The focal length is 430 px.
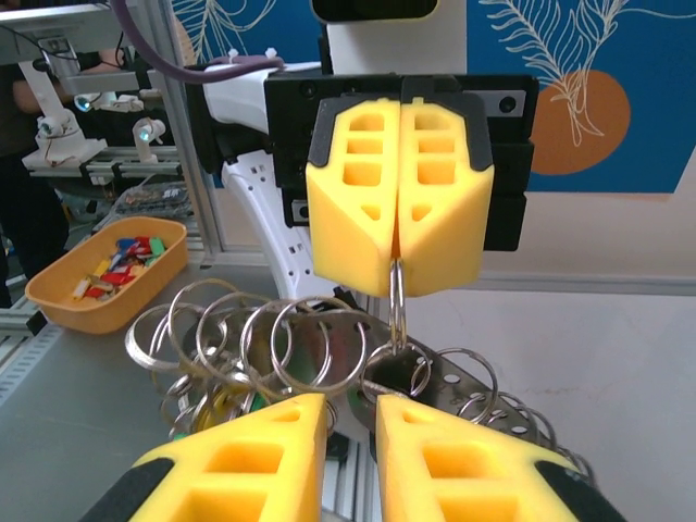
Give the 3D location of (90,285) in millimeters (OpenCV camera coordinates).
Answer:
(-432, 41, 718)

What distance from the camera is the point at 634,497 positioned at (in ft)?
1.43

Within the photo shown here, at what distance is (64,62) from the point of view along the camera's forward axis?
0.69 meters

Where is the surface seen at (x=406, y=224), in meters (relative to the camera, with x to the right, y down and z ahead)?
(0.014, -0.008, 0.099)

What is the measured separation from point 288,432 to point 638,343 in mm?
686

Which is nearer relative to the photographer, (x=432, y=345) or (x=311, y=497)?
(x=311, y=497)

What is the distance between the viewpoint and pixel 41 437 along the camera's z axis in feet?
1.67

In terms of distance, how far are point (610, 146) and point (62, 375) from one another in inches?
34.21

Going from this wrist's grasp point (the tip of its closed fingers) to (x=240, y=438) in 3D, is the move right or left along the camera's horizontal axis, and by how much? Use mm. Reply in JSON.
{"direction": "left", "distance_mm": 19}

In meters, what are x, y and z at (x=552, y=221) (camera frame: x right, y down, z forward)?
(0.360, -0.069, 0.739)

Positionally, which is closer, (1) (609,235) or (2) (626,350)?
(2) (626,350)

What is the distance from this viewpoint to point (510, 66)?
23.41 inches

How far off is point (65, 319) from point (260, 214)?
0.38 m

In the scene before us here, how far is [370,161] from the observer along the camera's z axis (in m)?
0.11

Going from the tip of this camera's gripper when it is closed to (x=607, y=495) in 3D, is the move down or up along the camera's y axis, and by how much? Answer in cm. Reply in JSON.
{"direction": "down", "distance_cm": 20.9}

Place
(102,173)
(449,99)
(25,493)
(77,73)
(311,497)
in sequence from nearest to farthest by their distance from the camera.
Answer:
(311,497), (449,99), (25,493), (77,73), (102,173)

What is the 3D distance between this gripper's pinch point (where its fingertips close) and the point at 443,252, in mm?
43

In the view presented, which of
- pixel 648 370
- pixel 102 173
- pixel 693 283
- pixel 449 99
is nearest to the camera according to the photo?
pixel 449 99

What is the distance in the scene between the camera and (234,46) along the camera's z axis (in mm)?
616

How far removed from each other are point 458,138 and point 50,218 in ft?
5.34

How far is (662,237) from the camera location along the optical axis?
742 mm

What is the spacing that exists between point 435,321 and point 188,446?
1.994ft

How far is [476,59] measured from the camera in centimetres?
59.3

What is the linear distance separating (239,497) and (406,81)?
0.432 feet

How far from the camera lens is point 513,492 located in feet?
0.19

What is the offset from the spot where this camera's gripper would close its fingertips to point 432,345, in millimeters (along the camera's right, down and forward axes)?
(122, 87, 519)

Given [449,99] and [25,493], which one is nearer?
[449,99]
